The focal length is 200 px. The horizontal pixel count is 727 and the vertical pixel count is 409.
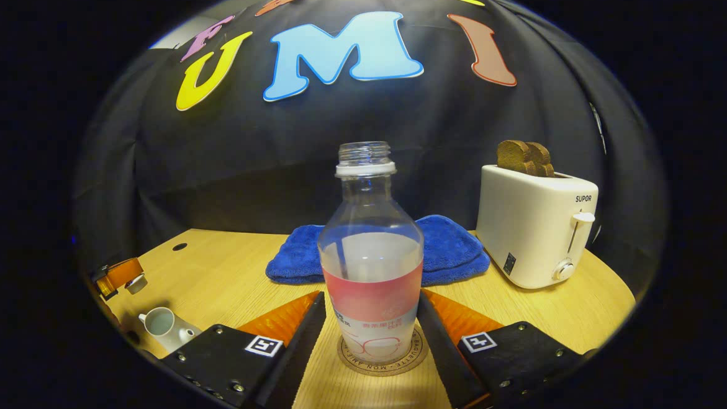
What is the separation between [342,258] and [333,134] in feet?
1.121

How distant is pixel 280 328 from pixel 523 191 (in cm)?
27.3

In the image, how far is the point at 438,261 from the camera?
0.243m

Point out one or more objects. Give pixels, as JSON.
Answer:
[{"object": "white toaster", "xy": [536, 226]}, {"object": "clear water bottle", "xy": [371, 273]}, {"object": "lid", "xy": [135, 283]}, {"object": "round coaster", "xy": [382, 362]}, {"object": "teapot", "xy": [166, 328]}]

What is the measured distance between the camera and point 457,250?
24.9cm

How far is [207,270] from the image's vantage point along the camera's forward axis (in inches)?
11.43

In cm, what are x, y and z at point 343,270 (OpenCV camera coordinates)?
(-1.0, 3.5, 8.8)

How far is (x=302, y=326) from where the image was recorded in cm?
8.8

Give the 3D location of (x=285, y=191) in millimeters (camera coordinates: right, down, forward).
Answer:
(-174, -34, 417)

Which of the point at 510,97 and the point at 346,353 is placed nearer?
the point at 346,353

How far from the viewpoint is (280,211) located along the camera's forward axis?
43.6cm

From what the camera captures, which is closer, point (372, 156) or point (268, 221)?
point (372, 156)

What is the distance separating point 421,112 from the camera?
0.340m

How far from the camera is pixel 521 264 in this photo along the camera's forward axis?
173 millimetres

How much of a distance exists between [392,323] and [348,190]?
9.0 cm

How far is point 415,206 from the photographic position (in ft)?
1.301

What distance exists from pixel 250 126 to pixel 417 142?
37.7cm
